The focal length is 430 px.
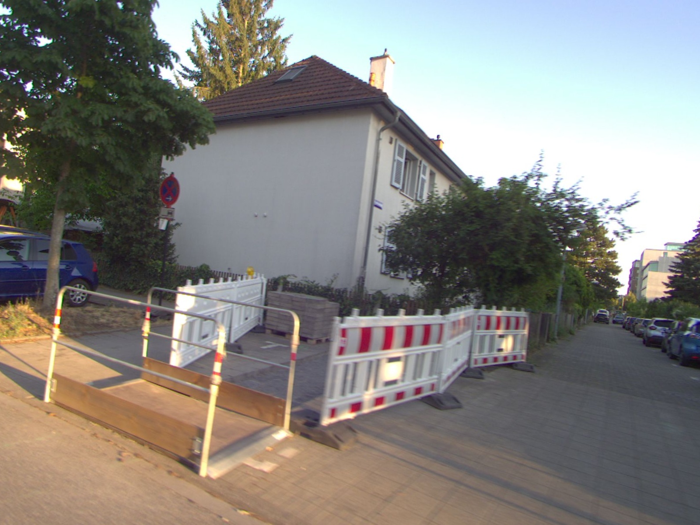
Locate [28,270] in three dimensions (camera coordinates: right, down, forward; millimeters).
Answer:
(-6424, 146, 8266)

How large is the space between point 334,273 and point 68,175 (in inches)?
263

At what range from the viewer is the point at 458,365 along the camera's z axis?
6.55 metres

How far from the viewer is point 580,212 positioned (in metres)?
8.70

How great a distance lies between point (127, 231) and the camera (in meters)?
13.2

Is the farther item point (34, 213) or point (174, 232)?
point (34, 213)

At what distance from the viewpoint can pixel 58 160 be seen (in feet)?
23.9

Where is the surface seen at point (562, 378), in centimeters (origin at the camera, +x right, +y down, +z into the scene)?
(405, 214, 843)

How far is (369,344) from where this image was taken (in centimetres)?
426

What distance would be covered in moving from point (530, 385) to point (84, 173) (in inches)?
359

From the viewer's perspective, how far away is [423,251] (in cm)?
866

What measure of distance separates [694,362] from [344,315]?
41.5ft

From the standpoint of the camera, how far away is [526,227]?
26.0 feet

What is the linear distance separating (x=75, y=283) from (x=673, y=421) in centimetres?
1119

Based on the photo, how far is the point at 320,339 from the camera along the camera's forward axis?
842 centimetres

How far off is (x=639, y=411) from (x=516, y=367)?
2279mm

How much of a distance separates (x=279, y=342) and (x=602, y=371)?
25.3ft

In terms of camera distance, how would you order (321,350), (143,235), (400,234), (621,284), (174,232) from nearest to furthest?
1. (321,350)
2. (400,234)
3. (143,235)
4. (174,232)
5. (621,284)

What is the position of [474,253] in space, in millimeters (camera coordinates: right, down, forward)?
(2465, -163, 8744)

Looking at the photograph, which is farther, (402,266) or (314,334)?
(402,266)

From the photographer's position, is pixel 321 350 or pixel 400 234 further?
pixel 400 234

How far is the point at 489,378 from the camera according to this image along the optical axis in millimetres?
7531

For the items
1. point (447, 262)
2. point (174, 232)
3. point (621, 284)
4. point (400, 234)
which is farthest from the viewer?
point (621, 284)
